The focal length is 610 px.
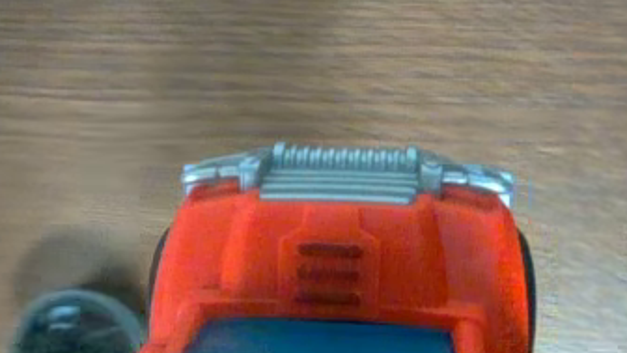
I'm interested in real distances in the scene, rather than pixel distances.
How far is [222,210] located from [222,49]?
0.450 ft

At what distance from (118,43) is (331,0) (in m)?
0.078

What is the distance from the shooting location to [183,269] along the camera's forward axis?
0.088m

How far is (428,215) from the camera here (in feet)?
0.280

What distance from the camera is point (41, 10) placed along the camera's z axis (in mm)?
224

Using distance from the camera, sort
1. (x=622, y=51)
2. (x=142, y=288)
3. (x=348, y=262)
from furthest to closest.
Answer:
1. (x=142, y=288)
2. (x=622, y=51)
3. (x=348, y=262)

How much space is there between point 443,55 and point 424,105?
18 mm

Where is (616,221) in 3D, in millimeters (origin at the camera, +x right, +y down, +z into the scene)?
(102, 15, 202)

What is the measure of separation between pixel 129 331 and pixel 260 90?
0.093m

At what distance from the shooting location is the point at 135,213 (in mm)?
221

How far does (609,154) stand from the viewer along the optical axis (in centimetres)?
20.2

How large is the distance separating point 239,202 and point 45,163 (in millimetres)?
163

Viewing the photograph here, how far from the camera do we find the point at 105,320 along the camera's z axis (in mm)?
201

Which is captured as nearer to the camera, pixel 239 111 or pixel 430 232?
pixel 430 232

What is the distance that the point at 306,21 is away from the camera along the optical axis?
21.3cm

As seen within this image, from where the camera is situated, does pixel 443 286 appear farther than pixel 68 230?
No

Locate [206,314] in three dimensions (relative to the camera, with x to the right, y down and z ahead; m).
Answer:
(-0.015, 0.019, 0.083)

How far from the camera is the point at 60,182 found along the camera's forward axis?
225mm

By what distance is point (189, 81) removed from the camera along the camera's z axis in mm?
218

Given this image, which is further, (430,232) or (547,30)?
(547,30)

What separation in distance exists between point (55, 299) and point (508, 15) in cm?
18.0

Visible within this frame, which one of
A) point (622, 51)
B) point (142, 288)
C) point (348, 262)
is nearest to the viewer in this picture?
point (348, 262)

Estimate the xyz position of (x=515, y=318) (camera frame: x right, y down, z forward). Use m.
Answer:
(0.029, 0.020, 0.086)
